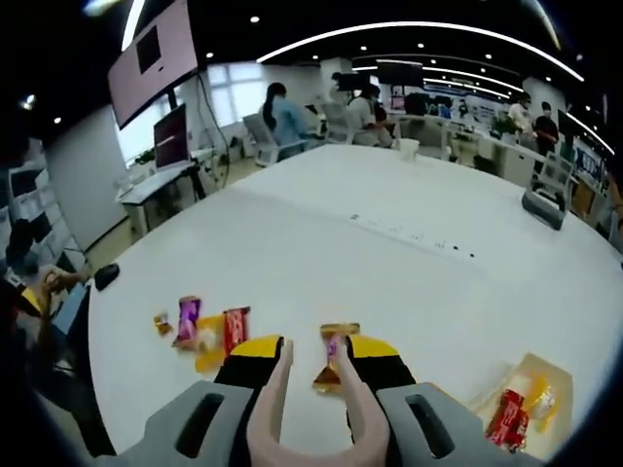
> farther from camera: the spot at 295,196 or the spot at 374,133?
spot at 374,133
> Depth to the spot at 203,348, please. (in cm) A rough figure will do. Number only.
19
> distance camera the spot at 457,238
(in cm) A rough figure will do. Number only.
31
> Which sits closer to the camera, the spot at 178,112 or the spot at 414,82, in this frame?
spot at 178,112
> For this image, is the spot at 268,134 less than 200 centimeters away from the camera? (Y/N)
Y.
